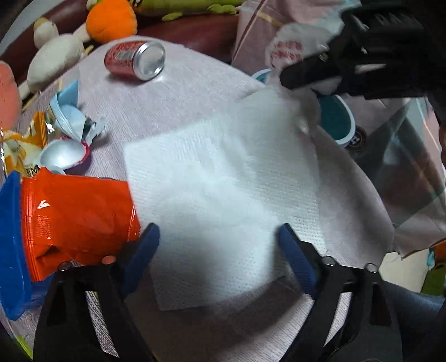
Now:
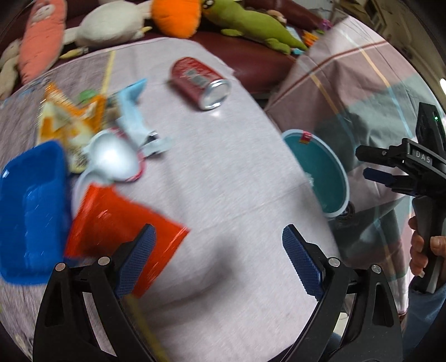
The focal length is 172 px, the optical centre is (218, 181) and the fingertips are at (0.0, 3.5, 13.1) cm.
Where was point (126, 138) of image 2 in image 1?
[70, 138]
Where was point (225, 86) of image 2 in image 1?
[156, 48]
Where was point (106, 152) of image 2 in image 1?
[54, 156]
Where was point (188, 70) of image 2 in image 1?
[117, 53]
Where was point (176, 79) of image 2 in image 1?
[111, 69]
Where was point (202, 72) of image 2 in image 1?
[130, 47]
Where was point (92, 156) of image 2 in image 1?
[42, 164]
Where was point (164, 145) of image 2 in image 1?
[100, 125]
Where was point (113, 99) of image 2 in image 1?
[49, 111]
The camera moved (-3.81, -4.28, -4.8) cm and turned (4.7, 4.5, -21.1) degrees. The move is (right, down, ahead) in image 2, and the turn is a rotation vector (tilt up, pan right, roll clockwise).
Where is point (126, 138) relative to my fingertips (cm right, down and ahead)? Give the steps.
Same point in image 1: (70, 138)
Lens distortion: too large to triangulate
Estimated depth: about 16.6 cm
Right of the camera: about -10.1 cm
Down from the camera: about -4.7 cm
Offset = (right, down, depth) - fingertips = (-10.1, -4.7, 16.6) - (0.0, 3.5, 13.1) = (-10.1, -8.2, 3.5) cm
Between the fingers? no
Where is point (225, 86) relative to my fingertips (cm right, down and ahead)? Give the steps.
Same point in image 1: (156, 48)
Lens distortion: too large to triangulate
Estimated depth: about 22.1 cm
Right of the camera: about 1.1 cm
Down from the camera: about -13.7 cm
Offset = (right, down, depth) - fingertips = (1.1, -13.7, 22.1) - (0.0, 3.5, 13.1) = (1.1, -17.2, 9.0) cm
Between the fingers? no
